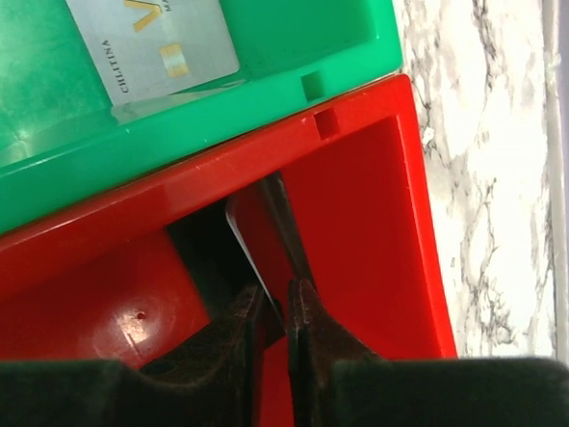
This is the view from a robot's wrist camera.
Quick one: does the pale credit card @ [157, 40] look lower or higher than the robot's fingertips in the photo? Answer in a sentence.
The pale credit card @ [157, 40] is higher in the photo.
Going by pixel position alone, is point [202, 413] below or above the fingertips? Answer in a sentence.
In the frame, point [202, 413] is below the fingertips.
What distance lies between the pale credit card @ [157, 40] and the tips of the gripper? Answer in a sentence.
The pale credit card @ [157, 40] is located 9.9 centimeters from the end effector's fingertips.
